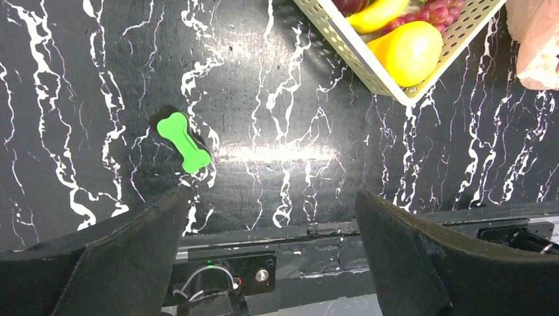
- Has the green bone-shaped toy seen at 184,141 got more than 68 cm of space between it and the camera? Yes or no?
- no
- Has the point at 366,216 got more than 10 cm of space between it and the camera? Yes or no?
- yes
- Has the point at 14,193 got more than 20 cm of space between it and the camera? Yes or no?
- yes
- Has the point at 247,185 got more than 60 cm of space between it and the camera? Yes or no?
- no
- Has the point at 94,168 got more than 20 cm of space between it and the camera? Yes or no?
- yes
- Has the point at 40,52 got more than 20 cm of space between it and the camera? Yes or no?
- yes
